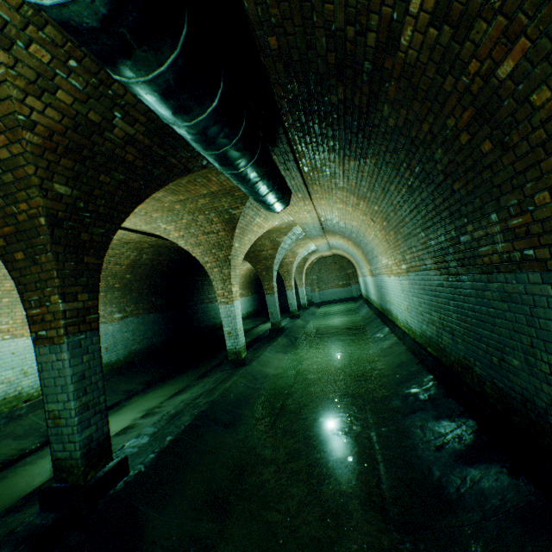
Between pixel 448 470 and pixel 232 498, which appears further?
pixel 232 498

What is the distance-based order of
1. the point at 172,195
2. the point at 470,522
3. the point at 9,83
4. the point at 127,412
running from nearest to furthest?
1. the point at 9,83
2. the point at 470,522
3. the point at 172,195
4. the point at 127,412

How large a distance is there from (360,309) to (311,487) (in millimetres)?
15773

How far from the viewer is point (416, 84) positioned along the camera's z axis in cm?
241

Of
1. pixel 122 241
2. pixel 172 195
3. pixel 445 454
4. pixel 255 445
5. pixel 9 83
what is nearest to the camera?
pixel 9 83

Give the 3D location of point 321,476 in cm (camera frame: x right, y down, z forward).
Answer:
(59, 260, 358)

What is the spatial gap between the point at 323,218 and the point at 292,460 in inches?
320

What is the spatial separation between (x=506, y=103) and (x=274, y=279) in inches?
449

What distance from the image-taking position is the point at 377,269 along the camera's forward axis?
10914 millimetres

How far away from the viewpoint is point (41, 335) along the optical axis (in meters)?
3.18

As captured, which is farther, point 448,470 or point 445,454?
point 445,454

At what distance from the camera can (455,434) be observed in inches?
135

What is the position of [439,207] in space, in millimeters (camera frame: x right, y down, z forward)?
(2068, -868, 3492)

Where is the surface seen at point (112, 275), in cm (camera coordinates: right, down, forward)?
(-573, -2, 968)

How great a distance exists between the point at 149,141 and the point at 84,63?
1075 millimetres

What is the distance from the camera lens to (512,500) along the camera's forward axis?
236 cm

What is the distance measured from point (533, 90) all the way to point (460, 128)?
0.77 metres

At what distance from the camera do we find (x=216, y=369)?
30.8 feet

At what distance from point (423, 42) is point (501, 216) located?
1.50 metres

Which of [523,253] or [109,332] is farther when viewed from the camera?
[109,332]

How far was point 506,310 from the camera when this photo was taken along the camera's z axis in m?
2.61

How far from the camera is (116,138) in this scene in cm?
311

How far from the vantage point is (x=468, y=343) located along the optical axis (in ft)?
11.9
